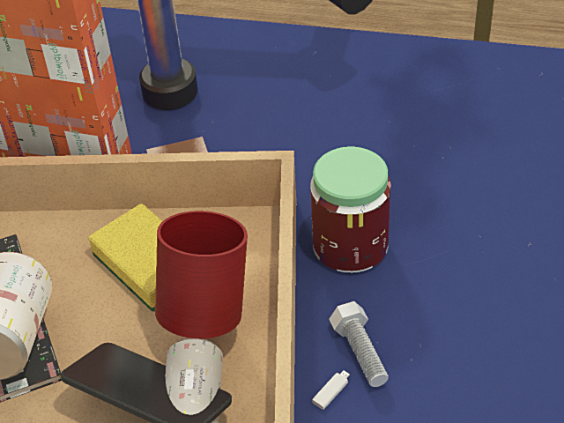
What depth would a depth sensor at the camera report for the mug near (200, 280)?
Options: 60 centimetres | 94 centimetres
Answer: 94 centimetres
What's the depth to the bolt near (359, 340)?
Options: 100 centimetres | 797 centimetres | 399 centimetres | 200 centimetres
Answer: 100 centimetres
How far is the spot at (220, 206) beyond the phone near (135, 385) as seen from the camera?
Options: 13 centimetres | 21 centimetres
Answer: 21 centimetres
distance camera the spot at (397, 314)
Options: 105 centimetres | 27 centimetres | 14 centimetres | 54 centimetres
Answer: 105 centimetres
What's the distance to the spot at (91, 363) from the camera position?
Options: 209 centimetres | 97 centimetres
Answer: 97 centimetres
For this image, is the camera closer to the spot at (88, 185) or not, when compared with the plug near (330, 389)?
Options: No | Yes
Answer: No
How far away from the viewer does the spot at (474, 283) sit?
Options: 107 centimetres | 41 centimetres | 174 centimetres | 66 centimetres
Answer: 107 centimetres
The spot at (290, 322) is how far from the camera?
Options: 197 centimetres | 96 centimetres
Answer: 96 centimetres
